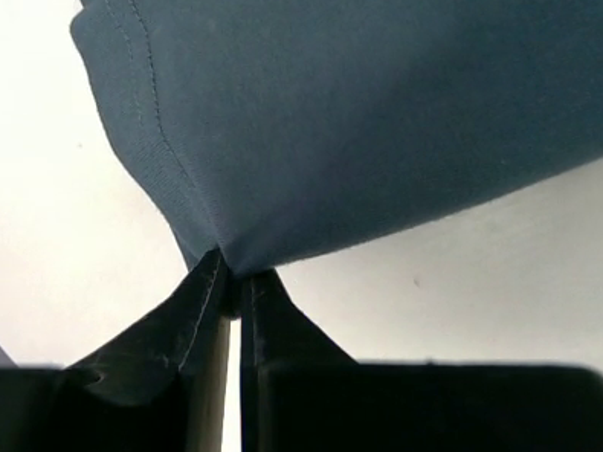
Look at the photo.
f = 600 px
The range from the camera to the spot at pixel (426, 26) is 5.6 in.
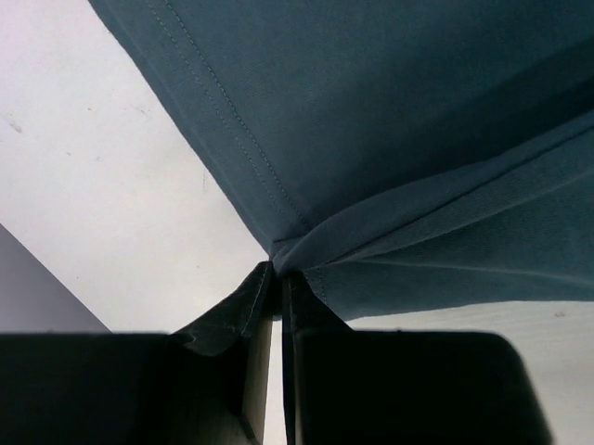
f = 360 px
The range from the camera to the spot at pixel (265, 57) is 4.6 in.
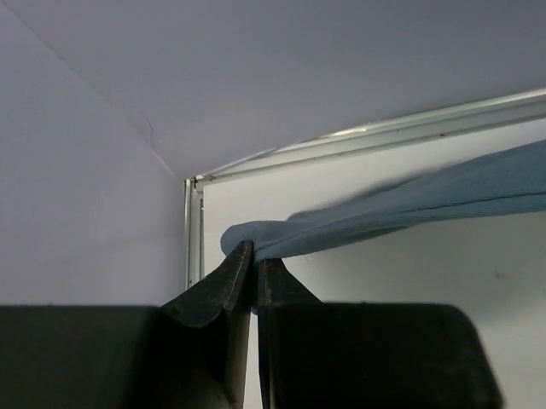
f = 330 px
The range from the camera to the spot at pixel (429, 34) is 17.8 in.
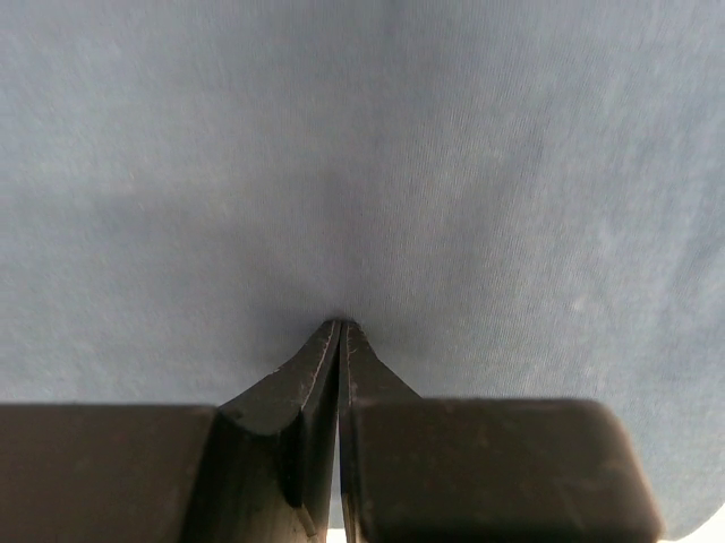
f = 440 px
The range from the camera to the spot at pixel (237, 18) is 4.7 in.
